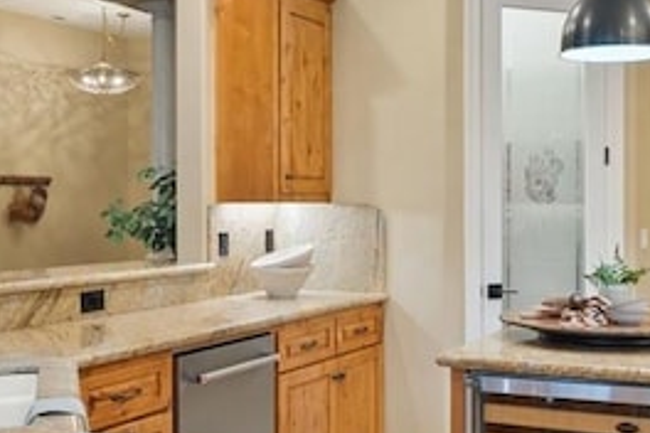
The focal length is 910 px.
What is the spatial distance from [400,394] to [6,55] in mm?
5296

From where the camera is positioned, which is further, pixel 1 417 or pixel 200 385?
pixel 200 385

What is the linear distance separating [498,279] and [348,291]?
30.6 inches

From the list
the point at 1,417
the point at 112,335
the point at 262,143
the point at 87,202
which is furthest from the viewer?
the point at 87,202

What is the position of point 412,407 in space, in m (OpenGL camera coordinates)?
(0.45, -0.96, -4.59)

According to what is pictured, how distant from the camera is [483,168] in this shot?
14.8ft

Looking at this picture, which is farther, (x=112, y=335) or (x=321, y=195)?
(x=321, y=195)

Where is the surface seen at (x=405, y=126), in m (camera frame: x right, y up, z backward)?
(0.41, 0.45, -4.59)

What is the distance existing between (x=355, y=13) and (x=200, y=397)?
2.25 metres

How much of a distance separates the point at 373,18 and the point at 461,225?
1.16 m

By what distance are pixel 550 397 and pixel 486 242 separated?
202 cm

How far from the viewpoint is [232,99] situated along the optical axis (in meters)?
4.44

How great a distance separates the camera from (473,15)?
14.8 ft

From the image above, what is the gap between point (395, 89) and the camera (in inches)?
182

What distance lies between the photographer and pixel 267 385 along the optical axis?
378 centimetres

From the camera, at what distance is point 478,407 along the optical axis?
265 centimetres

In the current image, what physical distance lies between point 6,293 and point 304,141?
5.40 feet

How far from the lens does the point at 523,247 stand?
4637 mm

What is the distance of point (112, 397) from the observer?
301cm

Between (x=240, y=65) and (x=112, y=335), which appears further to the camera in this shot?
(x=240, y=65)

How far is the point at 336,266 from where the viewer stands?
4791mm

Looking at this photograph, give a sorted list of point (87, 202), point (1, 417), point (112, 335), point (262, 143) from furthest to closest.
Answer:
point (87, 202)
point (262, 143)
point (112, 335)
point (1, 417)

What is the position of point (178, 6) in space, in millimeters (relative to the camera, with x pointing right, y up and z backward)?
(-699, 1023, -4518)
